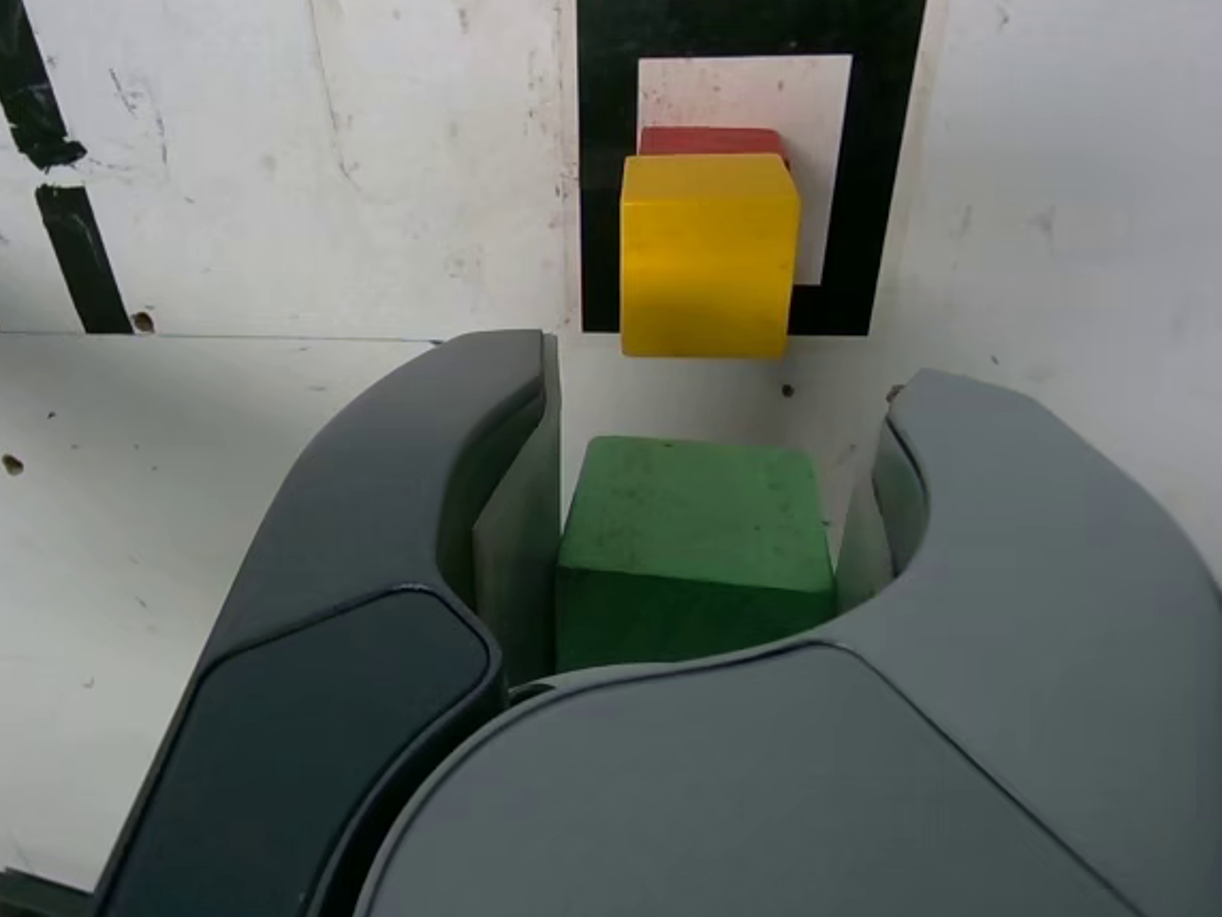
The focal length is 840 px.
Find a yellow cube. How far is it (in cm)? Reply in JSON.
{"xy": [706, 221], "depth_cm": 19.4}
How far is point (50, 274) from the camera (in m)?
0.30
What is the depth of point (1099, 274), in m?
0.26
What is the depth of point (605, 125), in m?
0.26
